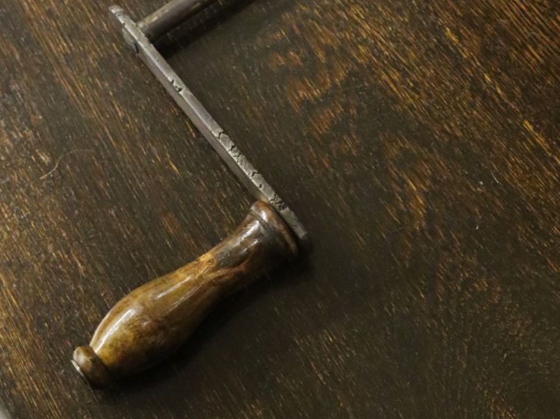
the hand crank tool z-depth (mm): 469
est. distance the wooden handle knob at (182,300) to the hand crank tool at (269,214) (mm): 37
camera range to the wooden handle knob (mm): 459
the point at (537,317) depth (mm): 463
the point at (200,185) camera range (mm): 492
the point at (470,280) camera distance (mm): 470
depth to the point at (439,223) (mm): 479
